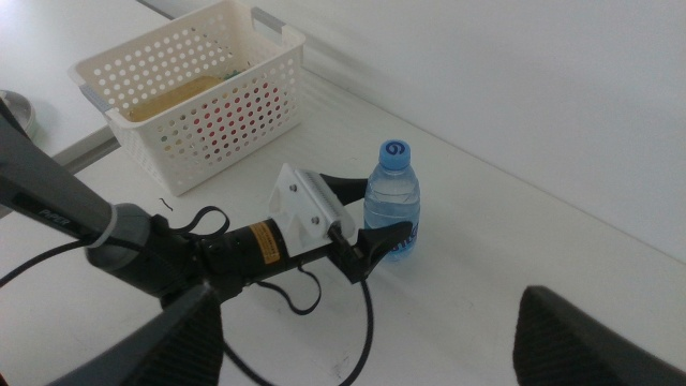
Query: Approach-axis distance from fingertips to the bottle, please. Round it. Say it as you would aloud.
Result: Fifteen inches.
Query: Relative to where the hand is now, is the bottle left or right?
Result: Right.
